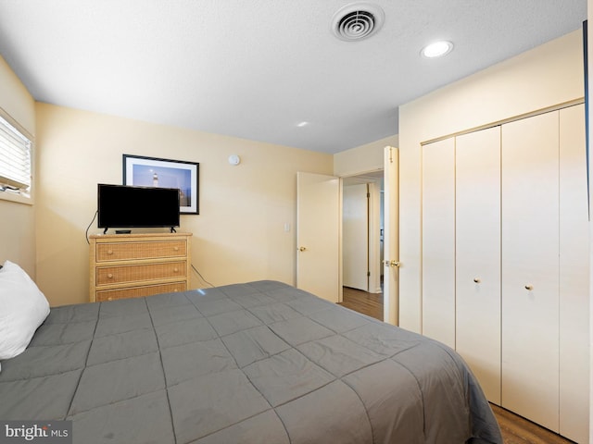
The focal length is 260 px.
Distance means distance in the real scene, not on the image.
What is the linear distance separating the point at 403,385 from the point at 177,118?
308cm

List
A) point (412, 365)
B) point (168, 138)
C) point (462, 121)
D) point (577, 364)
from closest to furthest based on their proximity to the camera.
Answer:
point (412, 365), point (577, 364), point (462, 121), point (168, 138)

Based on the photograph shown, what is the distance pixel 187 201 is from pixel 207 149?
72cm

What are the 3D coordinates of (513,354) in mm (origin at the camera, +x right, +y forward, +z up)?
(1494, 1754, -914)

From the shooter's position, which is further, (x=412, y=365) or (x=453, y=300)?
(x=453, y=300)

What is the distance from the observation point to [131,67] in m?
1.86

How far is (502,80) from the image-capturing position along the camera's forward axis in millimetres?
1801

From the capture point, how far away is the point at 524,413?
1708mm

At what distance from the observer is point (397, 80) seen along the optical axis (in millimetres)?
2027

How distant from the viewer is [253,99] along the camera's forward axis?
93.8 inches

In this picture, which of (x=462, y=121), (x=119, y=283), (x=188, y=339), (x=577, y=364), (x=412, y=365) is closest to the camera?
(x=412, y=365)

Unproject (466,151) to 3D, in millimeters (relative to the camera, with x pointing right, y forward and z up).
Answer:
(1338, 2008, 558)

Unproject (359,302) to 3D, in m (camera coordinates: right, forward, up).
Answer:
(1.07, 4.29, -1.36)

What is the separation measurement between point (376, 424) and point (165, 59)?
2.34m

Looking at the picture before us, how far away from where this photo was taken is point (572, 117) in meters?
1.54

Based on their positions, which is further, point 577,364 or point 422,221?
point 422,221

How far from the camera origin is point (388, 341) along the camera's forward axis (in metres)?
1.20

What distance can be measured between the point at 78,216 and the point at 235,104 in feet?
6.43

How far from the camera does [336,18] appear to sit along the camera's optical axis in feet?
4.63

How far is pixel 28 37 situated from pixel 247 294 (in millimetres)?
2157

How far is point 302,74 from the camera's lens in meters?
1.96

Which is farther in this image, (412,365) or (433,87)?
(433,87)

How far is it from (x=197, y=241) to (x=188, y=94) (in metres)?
1.69
